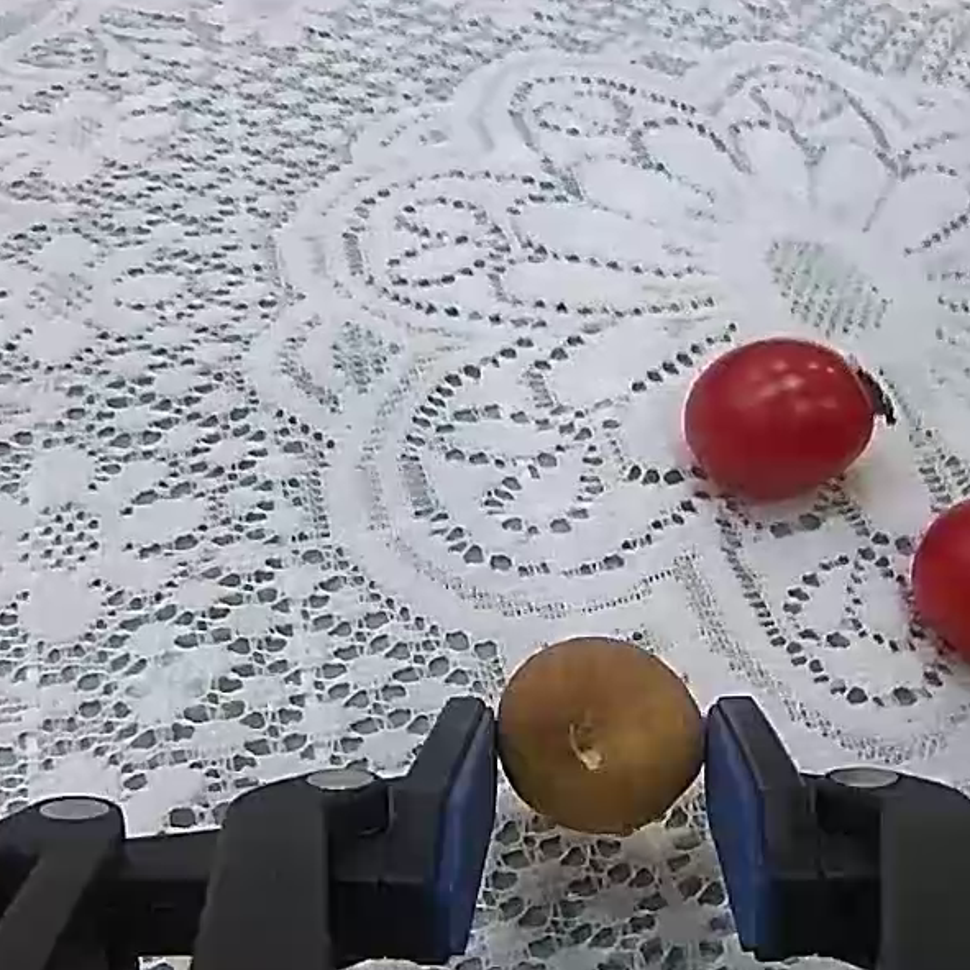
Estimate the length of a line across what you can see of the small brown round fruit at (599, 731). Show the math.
True span ≈ 2.5 cm
Endpoints: (599, 637), (599, 834)
Span in the image = 834 - 637 = 197 px
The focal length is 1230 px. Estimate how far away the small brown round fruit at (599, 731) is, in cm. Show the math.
Depth = focal length × true span / span in the image = 1230 × 2.5 / 197 = 15.6 cm
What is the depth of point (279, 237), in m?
0.283
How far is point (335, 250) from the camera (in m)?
0.281
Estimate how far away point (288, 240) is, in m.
0.281
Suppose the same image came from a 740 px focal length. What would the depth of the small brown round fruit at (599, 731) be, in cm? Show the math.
Depth = focal length × true span / span in the image = 740 × 2.5 / 197 = 9.4 cm
